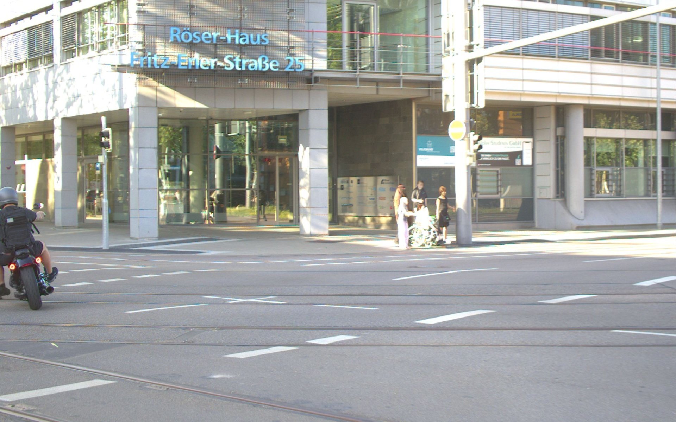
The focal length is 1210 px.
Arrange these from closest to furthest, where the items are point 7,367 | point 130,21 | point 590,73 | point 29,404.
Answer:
point 29,404 < point 7,367 < point 130,21 < point 590,73

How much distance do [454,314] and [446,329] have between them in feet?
4.59

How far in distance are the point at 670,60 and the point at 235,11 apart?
1584 centimetres

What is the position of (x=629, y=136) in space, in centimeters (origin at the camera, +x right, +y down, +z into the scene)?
(1052, -251, 4315)

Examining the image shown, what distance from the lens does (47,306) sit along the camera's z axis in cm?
1473

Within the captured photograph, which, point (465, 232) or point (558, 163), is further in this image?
point (558, 163)

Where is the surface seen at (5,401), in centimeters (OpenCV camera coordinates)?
(-227, 133, 830)

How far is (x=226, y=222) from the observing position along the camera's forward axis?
41.4m

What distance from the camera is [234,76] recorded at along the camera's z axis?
119 ft

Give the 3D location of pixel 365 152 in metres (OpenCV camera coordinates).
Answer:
(1.04, -1.90, 42.44)

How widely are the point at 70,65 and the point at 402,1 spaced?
11.3 m

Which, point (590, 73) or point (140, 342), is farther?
point (590, 73)

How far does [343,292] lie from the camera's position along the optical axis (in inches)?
670

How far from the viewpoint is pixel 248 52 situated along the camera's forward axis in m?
36.3

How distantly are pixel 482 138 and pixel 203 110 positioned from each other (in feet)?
29.0

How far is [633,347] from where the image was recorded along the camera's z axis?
1088cm

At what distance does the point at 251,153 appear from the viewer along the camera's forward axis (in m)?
41.7

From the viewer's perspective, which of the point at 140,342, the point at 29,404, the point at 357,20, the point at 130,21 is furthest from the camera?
the point at 357,20

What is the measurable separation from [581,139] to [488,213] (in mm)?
4038

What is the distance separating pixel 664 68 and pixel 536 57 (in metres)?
6.10

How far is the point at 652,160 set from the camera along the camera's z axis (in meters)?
44.4

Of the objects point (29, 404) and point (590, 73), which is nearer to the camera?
point (29, 404)

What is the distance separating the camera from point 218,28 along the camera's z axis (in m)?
36.1
